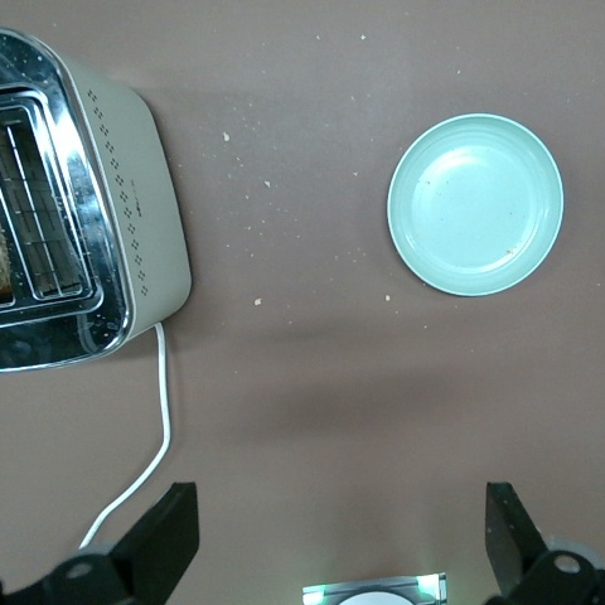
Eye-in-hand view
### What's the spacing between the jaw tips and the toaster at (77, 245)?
12.4 in.

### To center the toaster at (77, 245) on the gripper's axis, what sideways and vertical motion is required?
Left 8.5 in, up 3.6 in.

